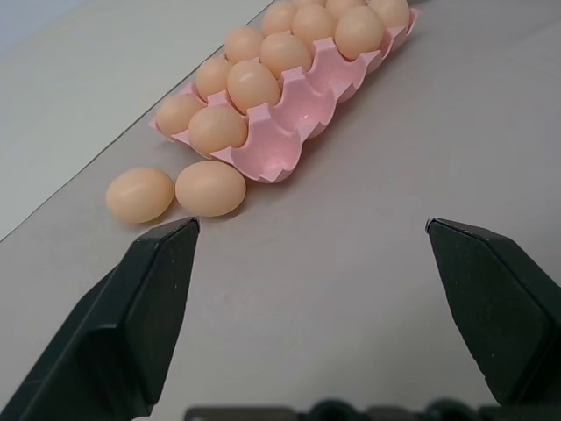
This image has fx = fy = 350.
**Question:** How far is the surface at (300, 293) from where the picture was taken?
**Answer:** 198 mm

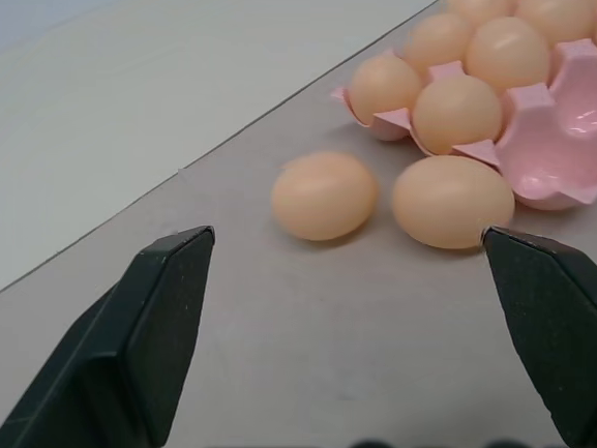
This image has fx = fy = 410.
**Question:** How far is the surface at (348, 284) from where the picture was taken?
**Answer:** 172 mm

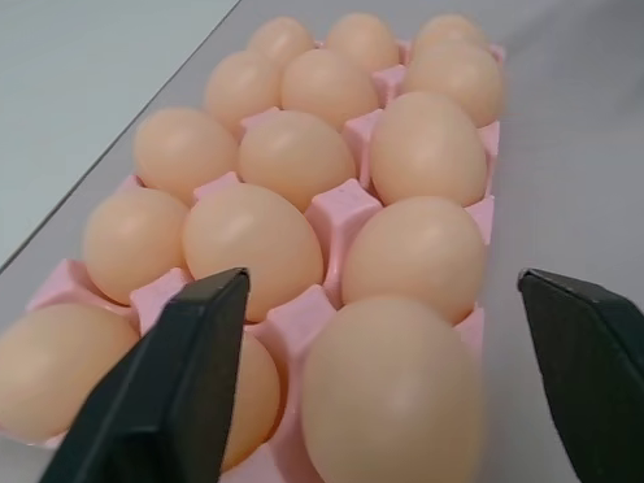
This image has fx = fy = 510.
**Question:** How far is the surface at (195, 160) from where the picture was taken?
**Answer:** 186 mm

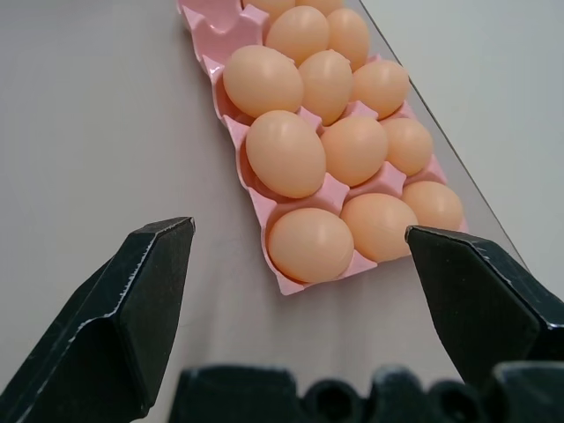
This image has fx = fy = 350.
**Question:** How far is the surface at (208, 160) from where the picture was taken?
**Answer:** 219 mm

